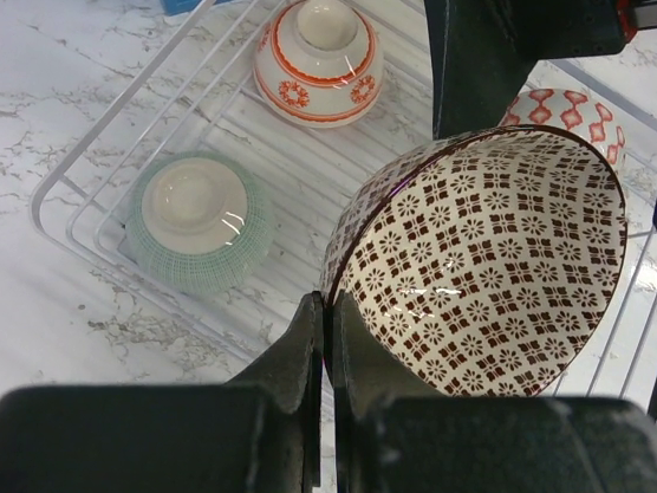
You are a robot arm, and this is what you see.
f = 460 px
- measured depth of point <171, 2> (cm): 40.7
- farther object (point <301, 315> | point <254, 121>): point <254, 121>
- nearest to cam (point <4, 283>|point <448, 241>): point <448, 241>
- sensor-to-point <560, 276> distance (cm): 18.0
- direct distance point <171, 2>–point <301, 315> (cm): 39.2
- camera depth of point <542, 336> (cm): 18.4
